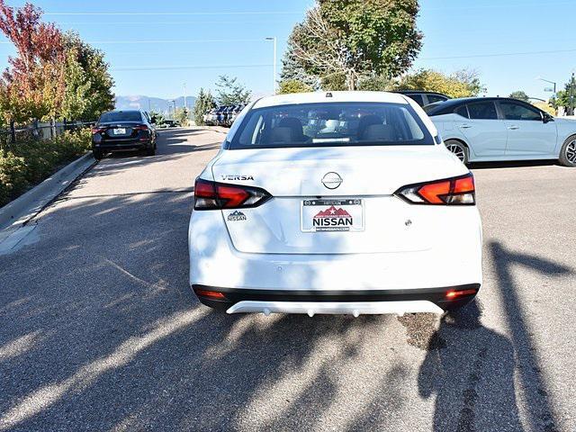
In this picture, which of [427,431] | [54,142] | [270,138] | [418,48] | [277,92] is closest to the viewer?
[427,431]

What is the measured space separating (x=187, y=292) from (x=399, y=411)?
219 cm

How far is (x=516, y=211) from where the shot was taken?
280 inches

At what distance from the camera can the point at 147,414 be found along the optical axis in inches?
105

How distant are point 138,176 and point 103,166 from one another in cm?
298

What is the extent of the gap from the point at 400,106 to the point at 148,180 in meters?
7.86

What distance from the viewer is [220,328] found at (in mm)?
3650

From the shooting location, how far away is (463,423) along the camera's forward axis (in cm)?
254

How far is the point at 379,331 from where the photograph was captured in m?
3.57

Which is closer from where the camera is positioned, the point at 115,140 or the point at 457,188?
the point at 457,188

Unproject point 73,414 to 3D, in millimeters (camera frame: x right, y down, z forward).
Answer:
(-1120, 1035, 2693)

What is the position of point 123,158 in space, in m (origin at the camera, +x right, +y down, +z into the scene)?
(-5.05, -1.76, 15.87)

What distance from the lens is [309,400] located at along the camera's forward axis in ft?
9.12

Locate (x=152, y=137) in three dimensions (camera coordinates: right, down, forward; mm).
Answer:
(-4280, -2488, 16312)

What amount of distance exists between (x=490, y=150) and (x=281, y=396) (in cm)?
916

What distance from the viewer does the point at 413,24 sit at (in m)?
30.3

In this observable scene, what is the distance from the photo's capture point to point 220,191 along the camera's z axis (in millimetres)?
3021

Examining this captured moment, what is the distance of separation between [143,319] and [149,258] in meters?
1.51

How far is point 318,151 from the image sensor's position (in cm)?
320

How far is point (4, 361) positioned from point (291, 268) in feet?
6.45

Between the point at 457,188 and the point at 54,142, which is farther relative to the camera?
the point at 54,142

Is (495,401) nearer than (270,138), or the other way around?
(495,401)

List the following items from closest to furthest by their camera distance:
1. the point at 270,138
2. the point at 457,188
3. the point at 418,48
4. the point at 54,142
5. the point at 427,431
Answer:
the point at 427,431
the point at 457,188
the point at 270,138
the point at 54,142
the point at 418,48
